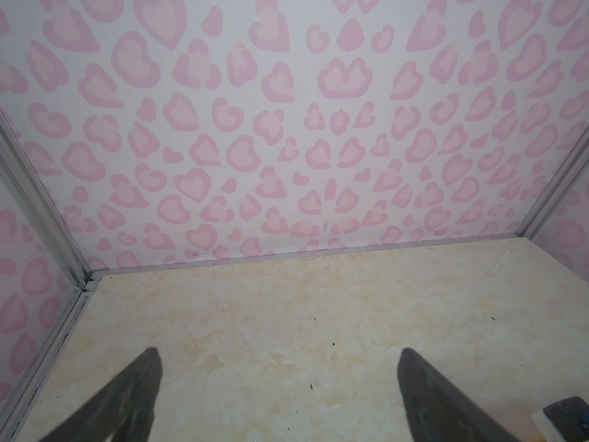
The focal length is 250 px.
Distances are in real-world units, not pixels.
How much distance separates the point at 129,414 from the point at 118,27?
0.49 meters

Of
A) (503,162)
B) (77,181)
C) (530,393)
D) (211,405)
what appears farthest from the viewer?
(503,162)

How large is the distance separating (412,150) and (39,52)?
2.267 ft

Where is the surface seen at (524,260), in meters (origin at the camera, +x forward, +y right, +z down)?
(0.665, 0.575, 0.093)

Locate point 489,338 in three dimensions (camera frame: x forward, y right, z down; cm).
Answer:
(49.3, 36.4, 20.6)

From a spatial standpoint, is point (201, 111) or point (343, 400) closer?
point (343, 400)

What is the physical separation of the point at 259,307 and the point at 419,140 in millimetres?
481

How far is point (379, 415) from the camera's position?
0.38 m

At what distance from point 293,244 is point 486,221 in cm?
55.0

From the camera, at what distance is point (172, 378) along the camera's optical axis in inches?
15.54

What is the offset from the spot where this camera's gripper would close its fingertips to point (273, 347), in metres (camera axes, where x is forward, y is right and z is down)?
(0.353, -0.032, 0.163)

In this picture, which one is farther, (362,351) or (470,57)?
(470,57)

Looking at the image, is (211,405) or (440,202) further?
(440,202)

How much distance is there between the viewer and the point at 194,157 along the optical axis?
1.577 feet

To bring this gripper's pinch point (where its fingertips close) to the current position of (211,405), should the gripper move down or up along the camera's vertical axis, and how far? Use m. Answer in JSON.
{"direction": "down", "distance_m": 0.214}

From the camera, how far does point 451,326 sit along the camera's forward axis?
505 mm

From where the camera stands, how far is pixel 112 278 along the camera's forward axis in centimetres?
53.8

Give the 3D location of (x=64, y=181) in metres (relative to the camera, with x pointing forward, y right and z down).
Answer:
(0.454, -0.453, -0.072)

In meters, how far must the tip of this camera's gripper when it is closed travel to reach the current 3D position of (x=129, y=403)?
0.05

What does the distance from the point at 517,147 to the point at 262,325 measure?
0.69 meters

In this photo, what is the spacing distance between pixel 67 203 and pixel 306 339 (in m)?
0.55

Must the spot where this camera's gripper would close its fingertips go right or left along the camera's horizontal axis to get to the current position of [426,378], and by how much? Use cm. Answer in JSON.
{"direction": "right", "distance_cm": 4.8}

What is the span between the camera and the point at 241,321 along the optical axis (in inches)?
18.95

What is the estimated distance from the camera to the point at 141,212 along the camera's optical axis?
1.702 feet

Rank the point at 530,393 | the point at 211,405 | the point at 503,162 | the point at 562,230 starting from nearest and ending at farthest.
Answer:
the point at 211,405 → the point at 530,393 → the point at 503,162 → the point at 562,230

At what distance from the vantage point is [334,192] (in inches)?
23.21

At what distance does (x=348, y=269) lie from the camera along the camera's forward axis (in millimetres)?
608
